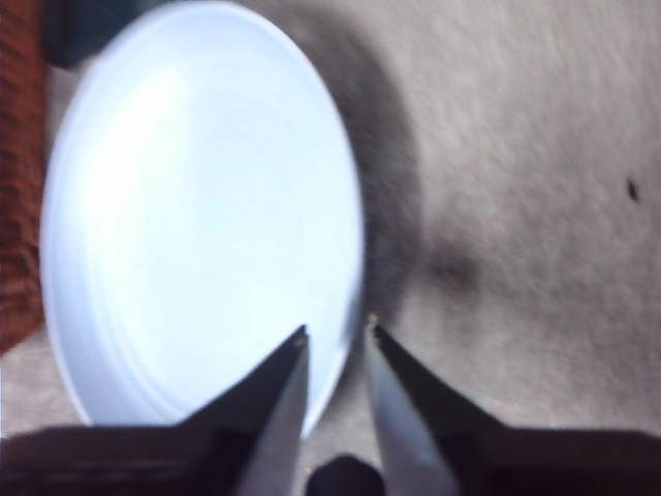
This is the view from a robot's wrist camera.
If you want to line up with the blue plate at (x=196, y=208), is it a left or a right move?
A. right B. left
B.
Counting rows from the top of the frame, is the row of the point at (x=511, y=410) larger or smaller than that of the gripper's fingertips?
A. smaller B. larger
B.
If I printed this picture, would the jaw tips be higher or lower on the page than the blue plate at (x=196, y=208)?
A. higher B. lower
B.
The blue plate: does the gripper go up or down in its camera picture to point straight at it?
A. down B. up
B.
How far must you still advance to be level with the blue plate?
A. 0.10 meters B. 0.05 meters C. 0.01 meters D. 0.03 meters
A.
